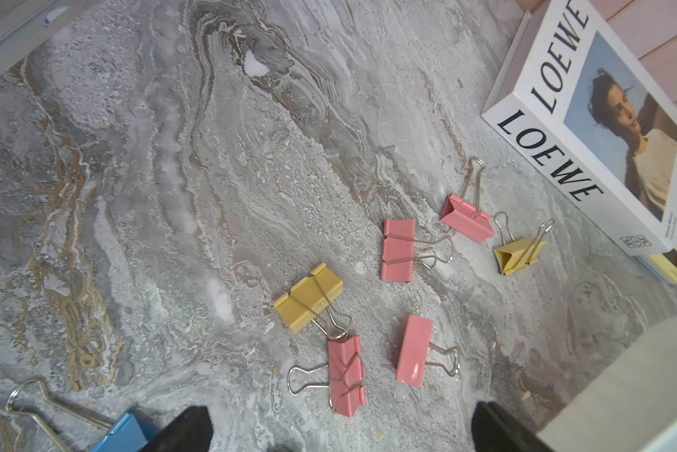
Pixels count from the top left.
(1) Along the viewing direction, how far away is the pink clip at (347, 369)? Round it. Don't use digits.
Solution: twenty centimetres
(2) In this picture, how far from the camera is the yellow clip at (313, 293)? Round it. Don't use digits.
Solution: twenty-one centimetres
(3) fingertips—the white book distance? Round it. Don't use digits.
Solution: thirty-seven centimetres
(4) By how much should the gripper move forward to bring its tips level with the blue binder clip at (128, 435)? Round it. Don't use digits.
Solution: four centimetres
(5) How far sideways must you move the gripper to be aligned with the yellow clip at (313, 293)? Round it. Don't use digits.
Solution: two centimetres to the left
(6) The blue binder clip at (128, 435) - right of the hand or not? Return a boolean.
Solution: false
